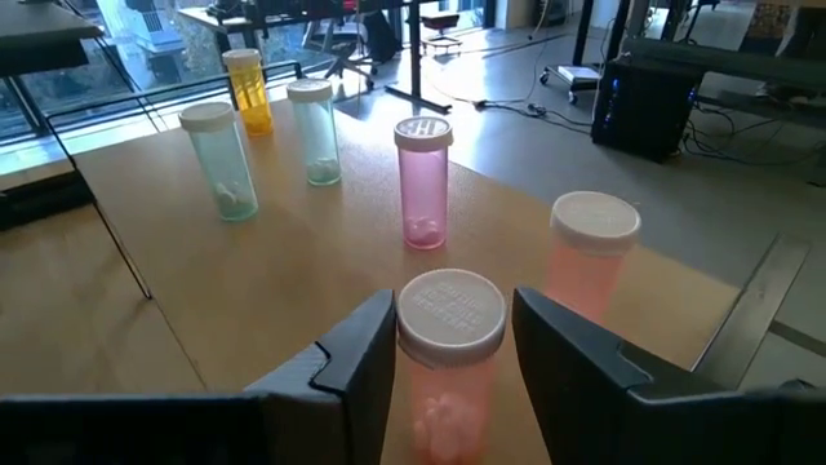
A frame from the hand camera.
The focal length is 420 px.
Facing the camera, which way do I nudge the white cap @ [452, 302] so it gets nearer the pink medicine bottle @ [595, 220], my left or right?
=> left
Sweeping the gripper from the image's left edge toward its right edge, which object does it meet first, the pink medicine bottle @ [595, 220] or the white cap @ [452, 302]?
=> the white cap
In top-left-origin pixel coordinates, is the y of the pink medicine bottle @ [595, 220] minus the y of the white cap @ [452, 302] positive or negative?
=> negative
